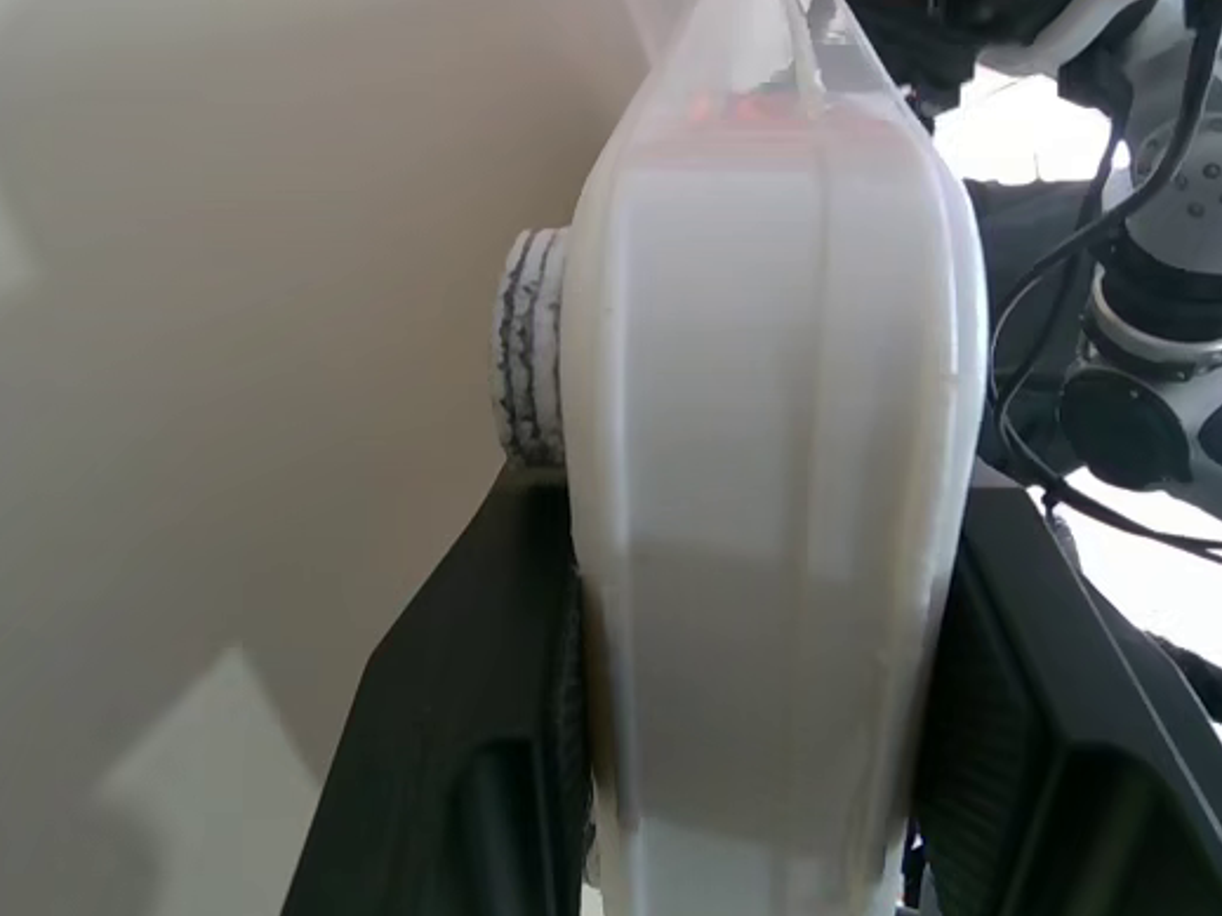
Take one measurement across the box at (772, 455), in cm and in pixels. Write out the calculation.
Actual span ~ 2.7 cm
Opposite edges: (568, 455), (973, 455)
Apparent span = 973 - 568 = 405 px
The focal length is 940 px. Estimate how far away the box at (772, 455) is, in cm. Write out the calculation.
Depth = focal length * actual span / apparent span = 940 * 2.7 / 405 = 6.3 cm
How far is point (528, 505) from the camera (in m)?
0.074
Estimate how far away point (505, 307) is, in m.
0.074
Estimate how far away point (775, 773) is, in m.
0.067
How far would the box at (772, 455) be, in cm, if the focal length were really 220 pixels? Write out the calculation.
Depth = focal length * actual span / apparent span = 220 * 2.7 / 405 = 1.5 cm
